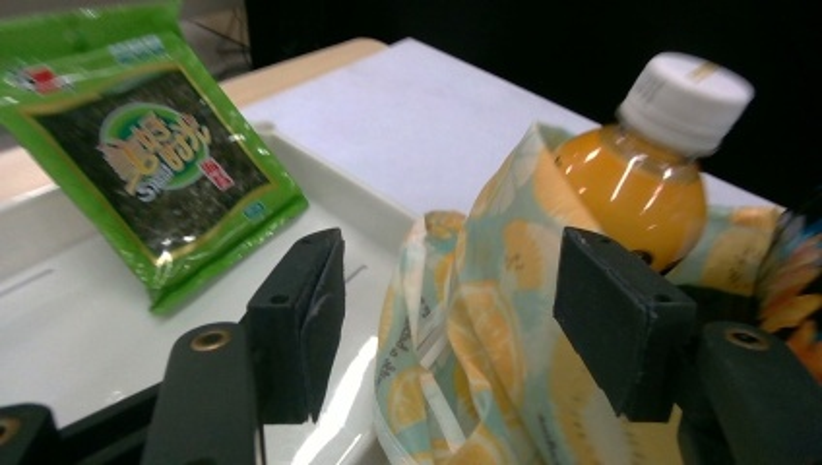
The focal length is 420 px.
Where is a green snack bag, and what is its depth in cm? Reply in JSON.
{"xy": [119, 111], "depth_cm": 22.4}
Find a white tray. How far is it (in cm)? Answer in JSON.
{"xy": [86, 343], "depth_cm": 19.6}
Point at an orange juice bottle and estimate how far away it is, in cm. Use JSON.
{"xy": [629, 163], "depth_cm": 13.2}
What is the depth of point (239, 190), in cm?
25.1
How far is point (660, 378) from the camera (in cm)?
7.0
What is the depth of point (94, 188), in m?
0.206
